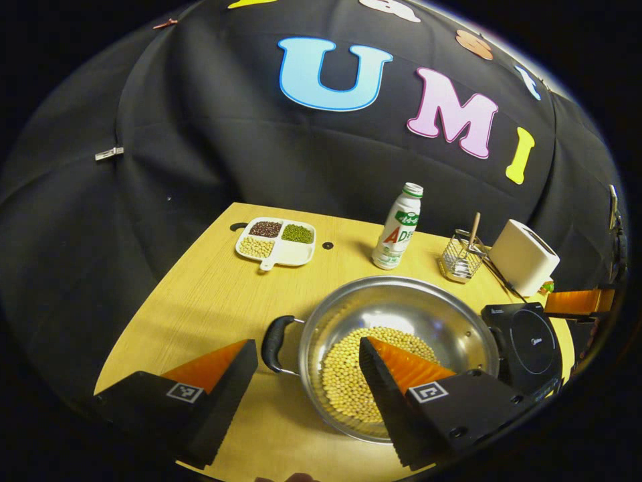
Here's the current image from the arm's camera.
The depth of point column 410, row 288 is 30.6 cm.
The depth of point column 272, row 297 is 33.7 cm.
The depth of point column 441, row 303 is 29.4 cm.
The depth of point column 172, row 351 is 20.2 cm.
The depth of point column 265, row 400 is 18.0 cm.
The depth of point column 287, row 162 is 59.4 cm.
